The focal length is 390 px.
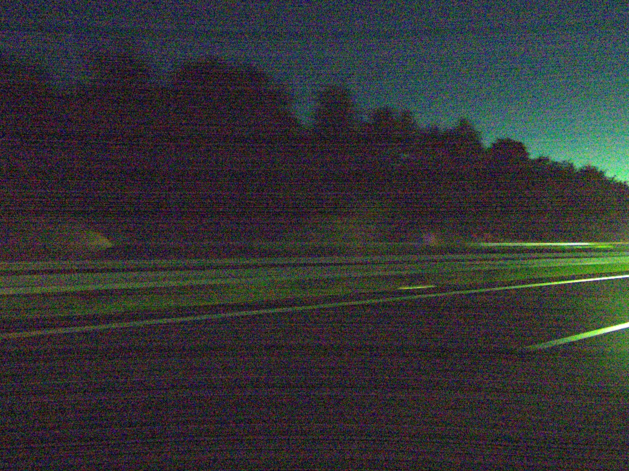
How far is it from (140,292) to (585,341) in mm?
8054

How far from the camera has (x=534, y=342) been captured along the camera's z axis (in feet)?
19.0

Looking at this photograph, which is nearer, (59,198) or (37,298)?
(37,298)

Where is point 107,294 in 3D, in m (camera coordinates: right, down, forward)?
(-4.22, 1.16, 7.70)

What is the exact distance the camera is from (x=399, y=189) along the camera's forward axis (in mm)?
46415

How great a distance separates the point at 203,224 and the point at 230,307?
25.0 meters

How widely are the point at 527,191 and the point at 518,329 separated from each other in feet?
218

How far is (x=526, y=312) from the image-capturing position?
8129 millimetres

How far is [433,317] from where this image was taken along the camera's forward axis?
7337mm

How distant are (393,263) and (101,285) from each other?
7613 millimetres

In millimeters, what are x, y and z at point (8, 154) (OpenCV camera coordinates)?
(-20688, -5273, 25335)

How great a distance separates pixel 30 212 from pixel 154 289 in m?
25.0

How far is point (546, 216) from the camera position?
67.4m

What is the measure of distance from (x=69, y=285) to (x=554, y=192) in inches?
3064

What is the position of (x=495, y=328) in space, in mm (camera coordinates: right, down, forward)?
(3032, 1507, 6641)

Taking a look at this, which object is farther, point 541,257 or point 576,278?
point 541,257

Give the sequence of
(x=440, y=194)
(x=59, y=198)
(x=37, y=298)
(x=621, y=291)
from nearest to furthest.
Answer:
(x=37, y=298)
(x=621, y=291)
(x=59, y=198)
(x=440, y=194)

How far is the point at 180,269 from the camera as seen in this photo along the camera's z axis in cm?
949

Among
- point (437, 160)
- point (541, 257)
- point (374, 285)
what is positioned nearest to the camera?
point (374, 285)

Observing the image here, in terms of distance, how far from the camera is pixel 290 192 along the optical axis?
37356 mm

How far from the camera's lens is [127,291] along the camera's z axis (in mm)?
7865

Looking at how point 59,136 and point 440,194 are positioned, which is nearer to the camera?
point 59,136

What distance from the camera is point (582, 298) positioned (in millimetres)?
10195
